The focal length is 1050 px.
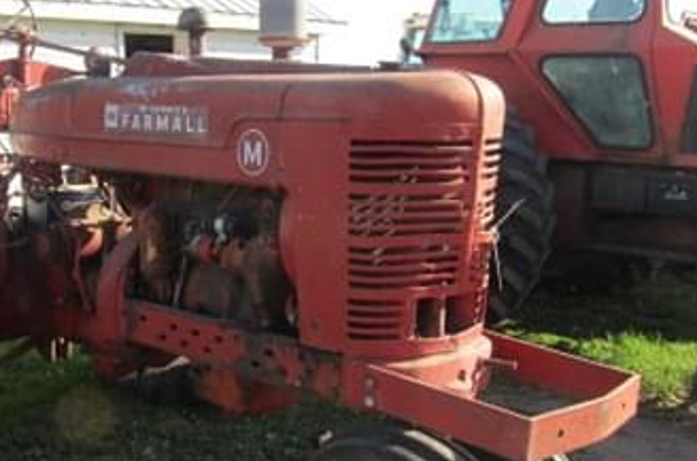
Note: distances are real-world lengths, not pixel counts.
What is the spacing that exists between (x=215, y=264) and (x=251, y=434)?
4.26 feet

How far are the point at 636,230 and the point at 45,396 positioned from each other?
11.2 ft

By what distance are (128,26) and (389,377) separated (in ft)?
25.3

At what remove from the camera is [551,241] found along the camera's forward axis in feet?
19.9

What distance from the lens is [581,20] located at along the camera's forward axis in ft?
19.3

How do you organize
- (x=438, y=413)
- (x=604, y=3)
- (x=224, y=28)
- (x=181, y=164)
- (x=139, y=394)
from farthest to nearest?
(x=224, y=28) > (x=604, y=3) > (x=139, y=394) > (x=181, y=164) > (x=438, y=413)

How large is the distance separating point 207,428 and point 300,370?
1.52 m

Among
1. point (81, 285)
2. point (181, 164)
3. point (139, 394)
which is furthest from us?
point (139, 394)

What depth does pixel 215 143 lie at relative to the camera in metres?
2.98

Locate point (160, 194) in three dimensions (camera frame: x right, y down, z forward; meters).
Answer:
(-0.61, -0.12, 3.37)

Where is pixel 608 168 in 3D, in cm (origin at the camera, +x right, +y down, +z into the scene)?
(144, -34, 600)

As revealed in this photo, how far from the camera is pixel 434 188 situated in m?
2.69

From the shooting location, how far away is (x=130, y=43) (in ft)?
32.9

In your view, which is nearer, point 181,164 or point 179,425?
point 181,164

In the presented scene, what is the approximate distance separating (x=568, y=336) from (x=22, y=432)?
3299 mm

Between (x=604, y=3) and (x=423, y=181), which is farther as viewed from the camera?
(x=604, y=3)

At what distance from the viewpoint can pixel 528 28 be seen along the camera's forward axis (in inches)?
236

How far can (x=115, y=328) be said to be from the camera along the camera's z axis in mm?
3431

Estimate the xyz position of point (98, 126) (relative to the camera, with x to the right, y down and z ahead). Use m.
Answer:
(-0.82, -0.34, 3.41)

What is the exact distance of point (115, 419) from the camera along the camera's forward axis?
4.34 meters

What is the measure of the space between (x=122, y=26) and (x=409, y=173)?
754 cm

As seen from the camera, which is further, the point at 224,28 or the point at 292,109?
the point at 224,28

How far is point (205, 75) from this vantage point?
130 inches
